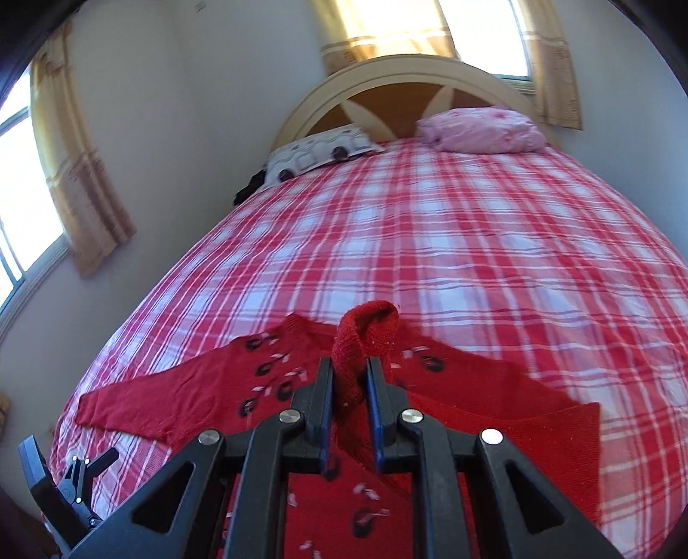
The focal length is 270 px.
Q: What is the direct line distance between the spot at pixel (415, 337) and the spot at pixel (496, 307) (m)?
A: around 0.118 metres
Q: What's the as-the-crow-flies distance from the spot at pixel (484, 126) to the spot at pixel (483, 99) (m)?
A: around 0.446 metres
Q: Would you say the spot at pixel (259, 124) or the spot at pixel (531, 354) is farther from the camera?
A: the spot at pixel (259, 124)
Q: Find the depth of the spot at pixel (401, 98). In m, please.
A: around 1.151 metres
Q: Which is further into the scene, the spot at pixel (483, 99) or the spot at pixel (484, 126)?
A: the spot at pixel (483, 99)
